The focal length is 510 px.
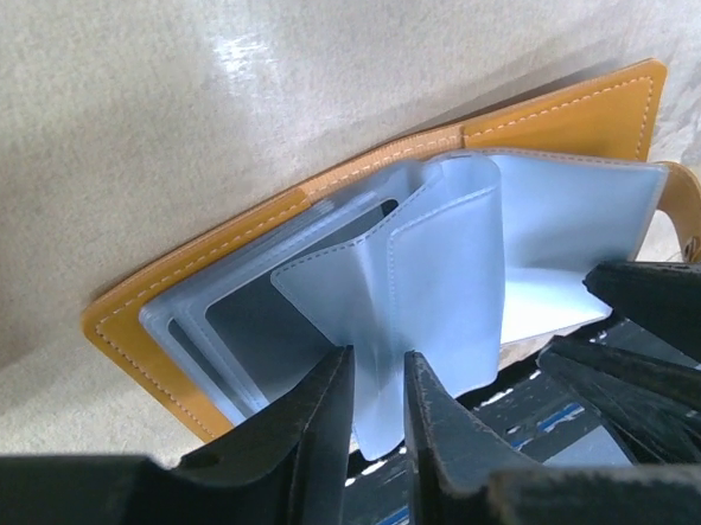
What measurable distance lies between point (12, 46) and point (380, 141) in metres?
0.074

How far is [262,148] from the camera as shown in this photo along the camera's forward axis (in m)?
0.117

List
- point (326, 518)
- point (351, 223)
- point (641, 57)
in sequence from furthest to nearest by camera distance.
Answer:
point (641, 57), point (351, 223), point (326, 518)

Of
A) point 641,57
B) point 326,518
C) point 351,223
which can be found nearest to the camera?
point 326,518

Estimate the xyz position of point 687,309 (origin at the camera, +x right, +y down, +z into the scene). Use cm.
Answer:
(9.7, 1.4, 13.6)

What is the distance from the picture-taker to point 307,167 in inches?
4.91

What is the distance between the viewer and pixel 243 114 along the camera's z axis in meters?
0.110

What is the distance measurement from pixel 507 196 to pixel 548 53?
1.60 inches

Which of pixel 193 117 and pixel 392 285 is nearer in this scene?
pixel 193 117

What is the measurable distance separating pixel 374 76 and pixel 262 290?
0.056 m

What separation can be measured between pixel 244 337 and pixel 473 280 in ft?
0.209

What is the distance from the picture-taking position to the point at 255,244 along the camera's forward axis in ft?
0.405

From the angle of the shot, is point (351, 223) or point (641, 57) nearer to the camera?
point (351, 223)

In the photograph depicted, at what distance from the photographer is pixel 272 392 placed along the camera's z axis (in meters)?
0.143

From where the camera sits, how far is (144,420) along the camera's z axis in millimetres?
150

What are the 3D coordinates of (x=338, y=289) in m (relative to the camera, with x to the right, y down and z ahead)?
(-0.003, 0.007, 0.127)

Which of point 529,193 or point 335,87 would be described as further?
point 529,193

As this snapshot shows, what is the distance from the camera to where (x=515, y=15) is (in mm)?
124

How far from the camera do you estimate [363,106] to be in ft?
0.397

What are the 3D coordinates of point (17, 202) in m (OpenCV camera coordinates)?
(-0.062, -0.011, 0.102)

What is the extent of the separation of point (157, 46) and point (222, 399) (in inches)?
3.39

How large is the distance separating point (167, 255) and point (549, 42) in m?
0.112

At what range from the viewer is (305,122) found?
117 mm
